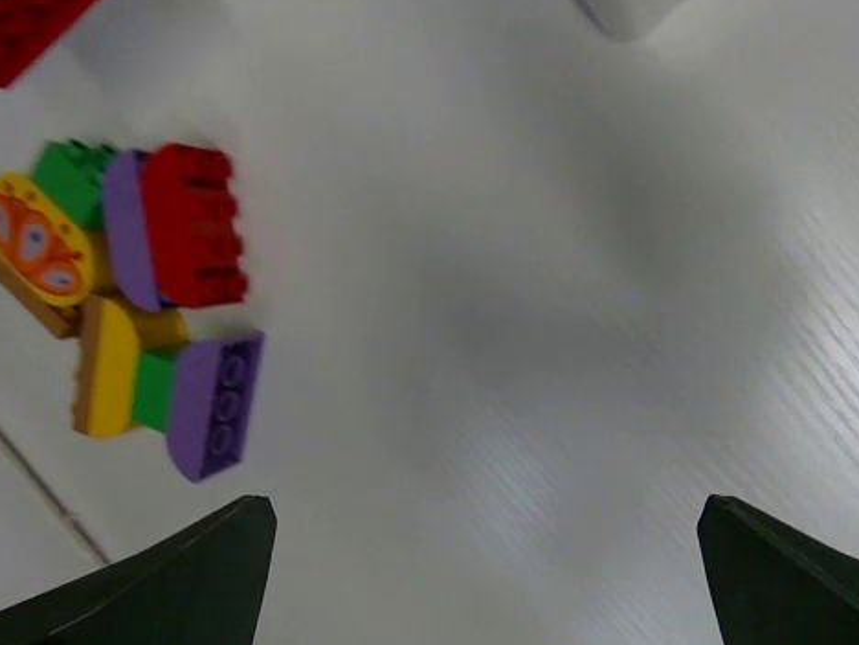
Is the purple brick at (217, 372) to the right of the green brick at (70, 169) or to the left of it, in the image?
right
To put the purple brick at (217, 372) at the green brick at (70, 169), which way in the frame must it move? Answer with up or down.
up
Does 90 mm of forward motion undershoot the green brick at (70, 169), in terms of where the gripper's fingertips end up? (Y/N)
Y
